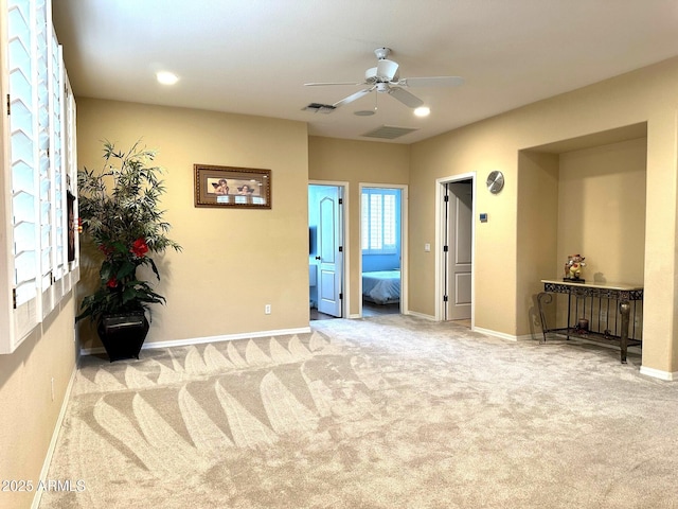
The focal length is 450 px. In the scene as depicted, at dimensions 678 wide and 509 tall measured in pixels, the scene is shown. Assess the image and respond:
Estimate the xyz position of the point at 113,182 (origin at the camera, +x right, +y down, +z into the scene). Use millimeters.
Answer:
(-2400, -762, 4816)

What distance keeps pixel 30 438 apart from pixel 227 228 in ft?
11.8

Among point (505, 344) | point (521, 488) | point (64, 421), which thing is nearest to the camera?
point (521, 488)

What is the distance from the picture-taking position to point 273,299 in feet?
18.5

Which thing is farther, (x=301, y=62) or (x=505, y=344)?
(x=505, y=344)

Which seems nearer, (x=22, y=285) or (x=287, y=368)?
(x=22, y=285)

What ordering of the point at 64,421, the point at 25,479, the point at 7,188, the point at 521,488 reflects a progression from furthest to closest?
1. the point at 64,421
2. the point at 521,488
3. the point at 25,479
4. the point at 7,188

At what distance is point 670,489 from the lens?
219 centimetres

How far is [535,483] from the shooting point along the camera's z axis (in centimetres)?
224

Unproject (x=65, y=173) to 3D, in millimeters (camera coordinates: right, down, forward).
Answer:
(-1733, -513, 2859)

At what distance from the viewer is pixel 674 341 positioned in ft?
12.6

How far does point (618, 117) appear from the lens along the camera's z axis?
4203mm

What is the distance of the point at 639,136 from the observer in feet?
15.0

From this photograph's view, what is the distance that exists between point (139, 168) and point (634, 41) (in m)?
4.49

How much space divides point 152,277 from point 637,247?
5.21 m

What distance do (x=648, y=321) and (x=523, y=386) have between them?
136 cm

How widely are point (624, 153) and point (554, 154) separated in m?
0.82

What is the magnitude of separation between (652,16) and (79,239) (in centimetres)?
522

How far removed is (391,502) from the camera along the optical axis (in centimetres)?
208

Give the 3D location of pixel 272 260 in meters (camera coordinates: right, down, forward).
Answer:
(-0.83, 0.07, 5.64)

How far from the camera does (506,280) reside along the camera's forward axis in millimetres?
5441

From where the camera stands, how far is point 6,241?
1.41 metres
